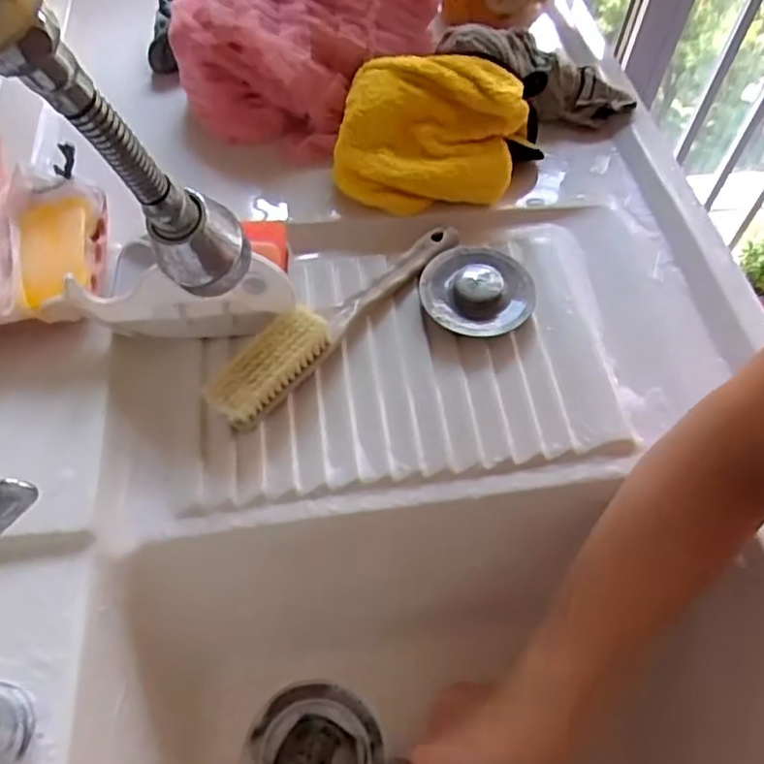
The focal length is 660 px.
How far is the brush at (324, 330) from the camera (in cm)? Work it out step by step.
Edge pixels: (226, 420), (440, 227)
True span across the view ≈ 20.7 cm
Span in the image = √((440 - 226)² + (420 - 227)²) = 288 px
Distance = focal length · true span / span in the image = 660 · 20.7 / 288 = 47.4 cm
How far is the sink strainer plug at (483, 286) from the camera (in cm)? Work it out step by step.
Edge pixels: (419, 291), (535, 291)
True span across the view ≈ 8.6 cm
Span in the image = 535 - 419 = 116 px
Distance = focal length · true span / span in the image = 660 · 8.6 / 116 = 48.9 cm
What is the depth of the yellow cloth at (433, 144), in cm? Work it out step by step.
Edge pixels: (335, 146), (535, 146)
True span across the view ≈ 15.8 cm
Span in the image = 535 - 335 = 200 px
Distance = focal length · true span / span in the image = 660 · 15.8 / 200 = 52.1 cm
